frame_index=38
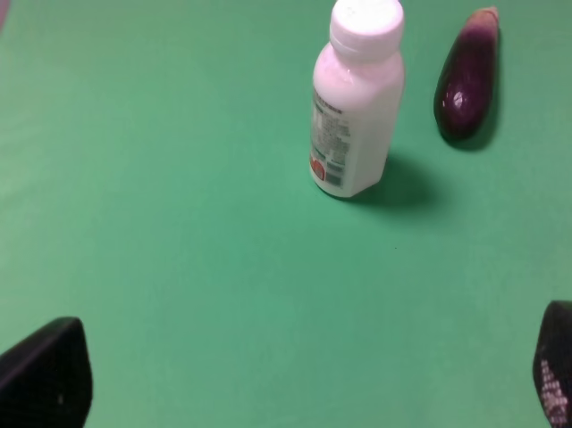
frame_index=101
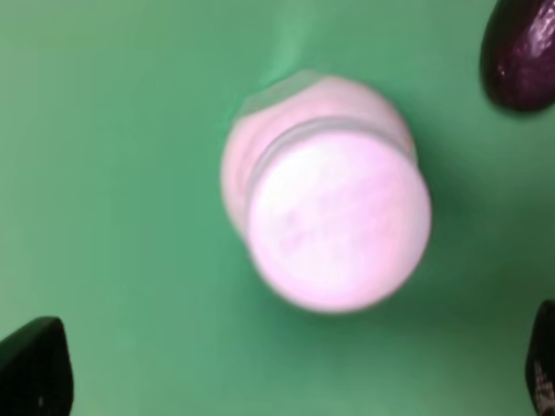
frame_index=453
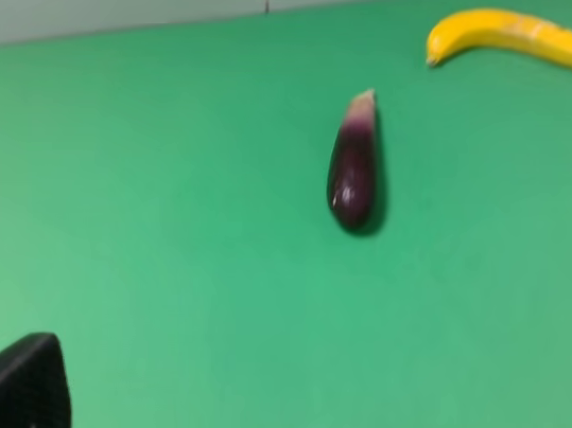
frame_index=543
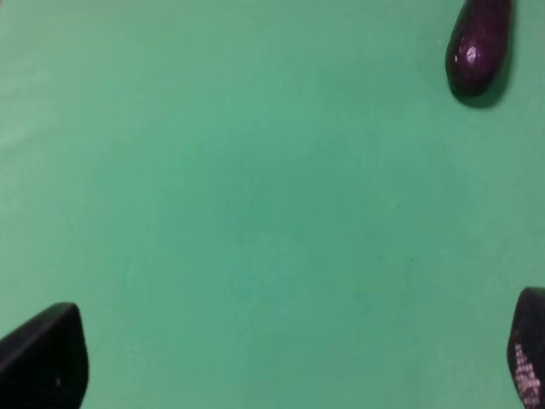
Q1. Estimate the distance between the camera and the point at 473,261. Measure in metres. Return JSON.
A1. {"answer_m": 0.358}

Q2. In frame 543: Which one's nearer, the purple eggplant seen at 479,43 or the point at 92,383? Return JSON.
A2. {"answer": "point at 92,383"}

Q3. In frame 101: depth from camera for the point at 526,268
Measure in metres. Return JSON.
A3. {"answer_m": 0.285}

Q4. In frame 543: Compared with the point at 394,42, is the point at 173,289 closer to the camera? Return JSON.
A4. {"answer": true}

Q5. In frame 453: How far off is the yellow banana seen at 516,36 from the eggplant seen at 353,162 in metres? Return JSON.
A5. {"answer_m": 0.261}

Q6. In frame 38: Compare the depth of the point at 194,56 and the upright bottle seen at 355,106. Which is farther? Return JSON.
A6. {"answer": "point at 194,56"}

